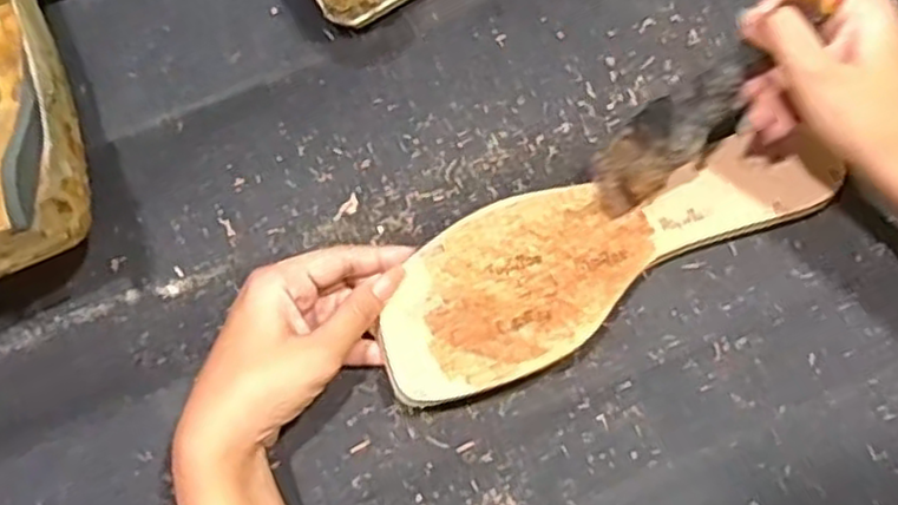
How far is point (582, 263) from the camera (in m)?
0.407
